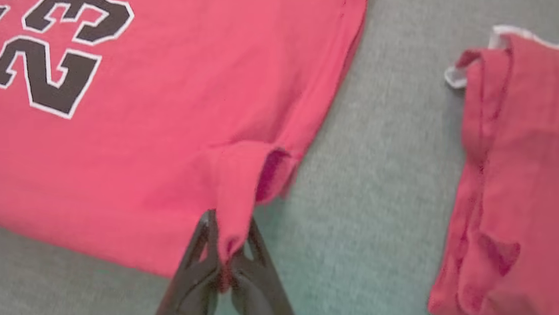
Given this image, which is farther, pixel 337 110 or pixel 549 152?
pixel 337 110

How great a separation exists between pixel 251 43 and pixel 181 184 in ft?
0.308

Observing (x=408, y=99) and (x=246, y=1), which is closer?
(x=408, y=99)

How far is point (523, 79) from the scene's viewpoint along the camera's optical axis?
0.151m

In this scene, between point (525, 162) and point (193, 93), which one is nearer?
point (525, 162)

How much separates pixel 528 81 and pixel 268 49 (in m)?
0.118

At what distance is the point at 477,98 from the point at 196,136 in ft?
0.428

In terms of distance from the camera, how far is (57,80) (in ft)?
0.613

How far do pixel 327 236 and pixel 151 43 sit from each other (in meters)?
0.152

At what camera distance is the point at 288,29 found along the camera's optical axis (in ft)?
0.670

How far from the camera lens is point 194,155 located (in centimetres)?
16.0

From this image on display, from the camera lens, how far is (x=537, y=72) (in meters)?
0.153

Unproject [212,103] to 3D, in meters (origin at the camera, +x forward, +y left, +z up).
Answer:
(0.180, 0.037, 0.029)

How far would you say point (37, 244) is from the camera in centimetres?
14.9

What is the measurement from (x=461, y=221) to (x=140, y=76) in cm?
18.0

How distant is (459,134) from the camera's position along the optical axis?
0.179 metres

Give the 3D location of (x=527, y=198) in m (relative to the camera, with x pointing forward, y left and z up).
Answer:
(0.142, -0.095, -0.016)

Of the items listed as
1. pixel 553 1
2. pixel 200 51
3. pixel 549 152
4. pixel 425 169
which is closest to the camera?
pixel 549 152

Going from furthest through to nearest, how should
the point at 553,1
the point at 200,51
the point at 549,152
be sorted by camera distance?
the point at 553,1 → the point at 200,51 → the point at 549,152

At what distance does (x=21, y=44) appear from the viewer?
0.655 feet

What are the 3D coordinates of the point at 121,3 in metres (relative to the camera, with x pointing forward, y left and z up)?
(0.216, 0.105, 0.103)

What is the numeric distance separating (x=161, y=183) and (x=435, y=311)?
13.3 centimetres

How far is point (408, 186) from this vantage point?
16.6 cm
